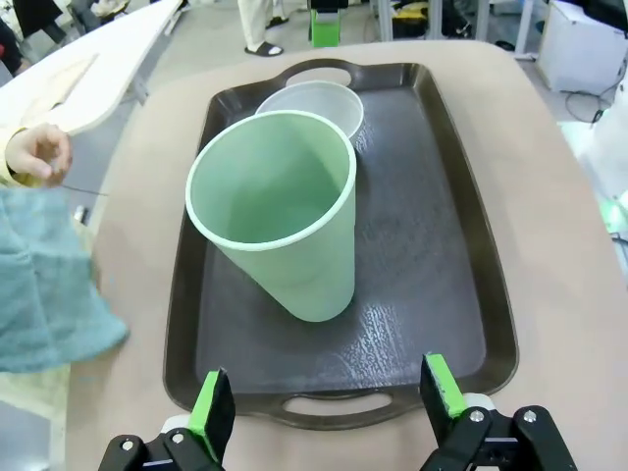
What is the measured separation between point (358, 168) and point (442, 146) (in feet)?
0.31

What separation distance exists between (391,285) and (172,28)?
3.26 m

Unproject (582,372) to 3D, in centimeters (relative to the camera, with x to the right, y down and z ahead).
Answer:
(23.6, 11.4, 23.4)

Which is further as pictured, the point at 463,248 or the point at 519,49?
the point at 519,49

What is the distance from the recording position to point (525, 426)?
80 millimetres

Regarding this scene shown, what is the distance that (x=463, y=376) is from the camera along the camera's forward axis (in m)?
0.25

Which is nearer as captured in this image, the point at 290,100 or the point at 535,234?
the point at 535,234

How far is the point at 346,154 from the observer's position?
17.5 centimetres

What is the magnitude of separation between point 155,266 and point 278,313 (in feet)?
0.50

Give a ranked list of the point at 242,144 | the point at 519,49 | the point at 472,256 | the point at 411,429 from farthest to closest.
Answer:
the point at 519,49
the point at 472,256
the point at 411,429
the point at 242,144

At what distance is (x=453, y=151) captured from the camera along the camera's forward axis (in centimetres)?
33.8

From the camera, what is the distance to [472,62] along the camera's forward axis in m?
0.44

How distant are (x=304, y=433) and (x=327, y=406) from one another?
2.9cm

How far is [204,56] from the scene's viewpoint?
2179 mm

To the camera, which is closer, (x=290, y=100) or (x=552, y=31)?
(x=290, y=100)

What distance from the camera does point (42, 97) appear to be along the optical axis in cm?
70.7

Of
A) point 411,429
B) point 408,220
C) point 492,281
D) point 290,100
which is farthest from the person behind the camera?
point 290,100

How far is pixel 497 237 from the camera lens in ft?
1.02

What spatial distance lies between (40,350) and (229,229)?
0.24 m

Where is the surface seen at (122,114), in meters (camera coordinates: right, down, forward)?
(-1.261, -0.845, 2.017)

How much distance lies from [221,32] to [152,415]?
274.3 centimetres

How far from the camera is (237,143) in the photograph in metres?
0.20

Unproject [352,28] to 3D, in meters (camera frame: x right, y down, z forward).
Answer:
(0.257, -1.393, 2.034)
